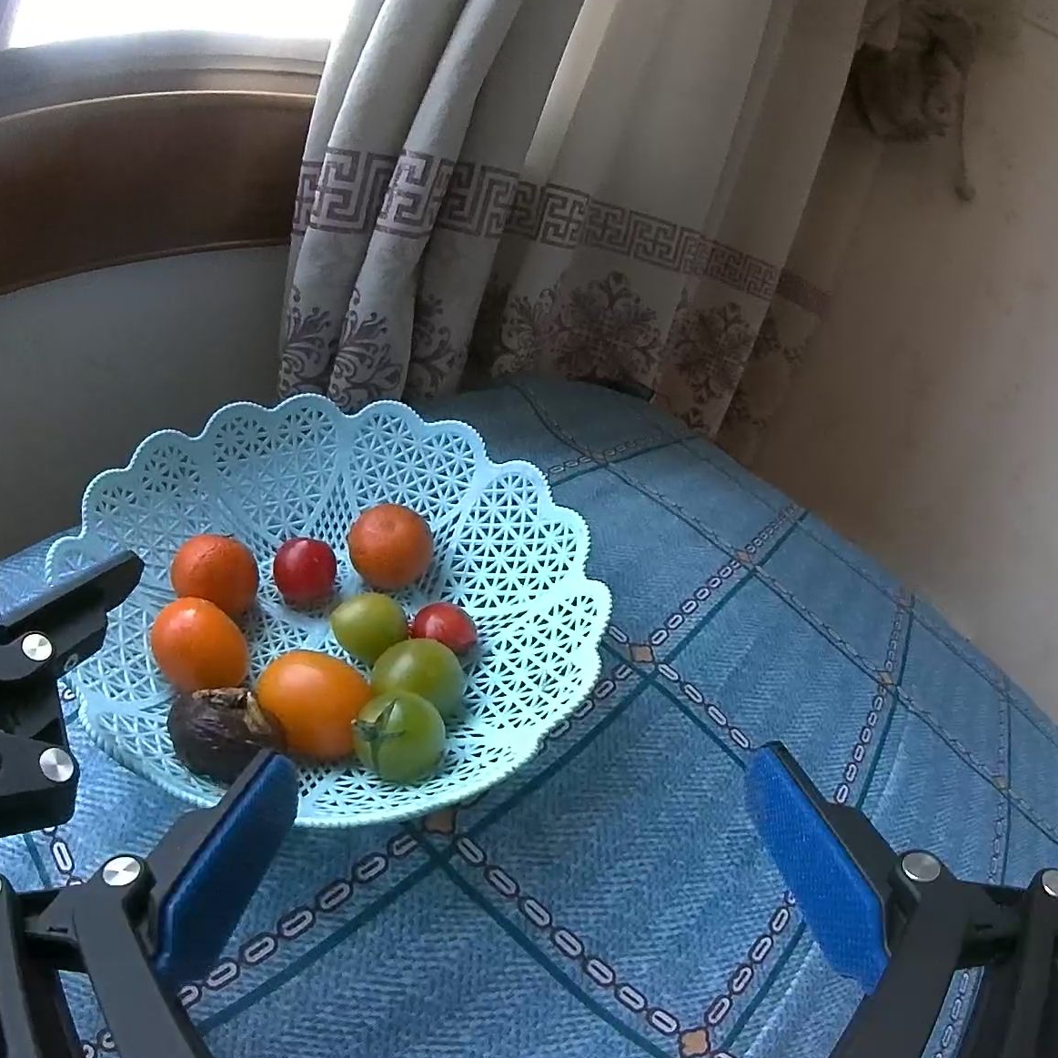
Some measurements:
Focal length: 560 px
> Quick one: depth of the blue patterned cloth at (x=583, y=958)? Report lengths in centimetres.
Maybe 16.2 centimetres.
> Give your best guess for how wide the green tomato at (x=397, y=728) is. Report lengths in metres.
Around 0.029 metres across.
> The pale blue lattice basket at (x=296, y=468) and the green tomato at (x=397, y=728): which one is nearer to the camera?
Going with the green tomato.
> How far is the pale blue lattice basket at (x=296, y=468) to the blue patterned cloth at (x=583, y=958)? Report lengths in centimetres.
Estimated: 25.4 centimetres.
